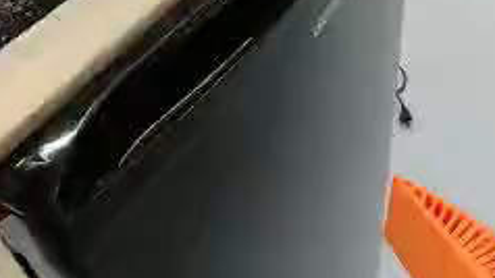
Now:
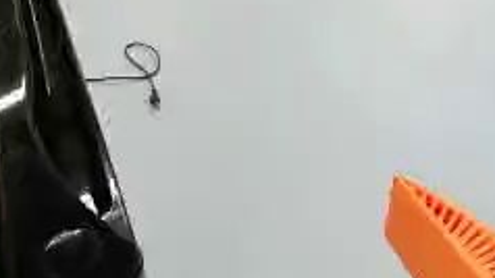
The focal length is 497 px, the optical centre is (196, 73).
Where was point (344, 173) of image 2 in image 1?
out of view
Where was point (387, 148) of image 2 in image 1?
out of view
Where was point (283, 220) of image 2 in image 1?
out of view
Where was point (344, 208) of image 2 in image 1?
out of view
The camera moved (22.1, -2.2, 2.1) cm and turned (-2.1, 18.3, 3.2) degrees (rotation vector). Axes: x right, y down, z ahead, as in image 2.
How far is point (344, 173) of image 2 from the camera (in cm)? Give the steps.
In image 1: out of view, so can't triangulate
Estimated depth ≈ 113.5 cm
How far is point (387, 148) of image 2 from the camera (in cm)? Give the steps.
In image 1: out of view, so can't triangulate
Estimated depth ≈ 119.5 cm
